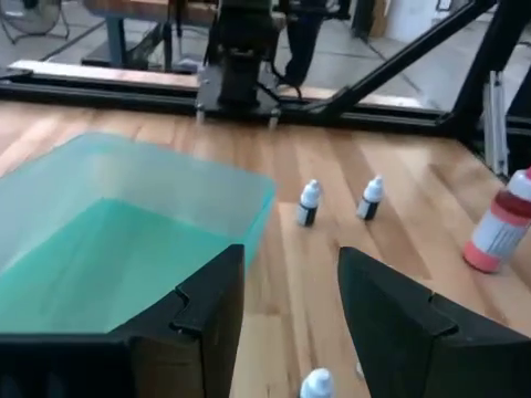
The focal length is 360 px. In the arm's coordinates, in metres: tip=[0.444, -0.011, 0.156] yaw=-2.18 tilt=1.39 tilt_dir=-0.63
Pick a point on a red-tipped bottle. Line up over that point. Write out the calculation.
Red-tipped bottle: pixel (507, 227)
Going straight down, the gripper lands: below the image
Offset right in the image ≈ 0.208 m
Offset up in the image ≈ 0.171 m
Image right, in the arm's axes = (cos(yaw), sin(yaw)) = (cos(-2.18), sin(-2.18)) = (-0.572, -0.820)
Image up, in the arm's axes = (-sin(yaw), cos(yaw)) = (0.820, -0.572)
Move = offset right × image right + offset up × image up = 0.208 × (-0.572, -0.820) + 0.171 × (0.820, -0.572) = (0.021, -0.268) m
Goal = tip + move = (0.444, -0.011) + (0.021, -0.268) = (0.465, -0.279) m
Distance to move = √(0.021² + (-0.268)²) = 0.269 m
Lined up before the move (within 0.02 m)? 0.269 ≥ 0.02, so no
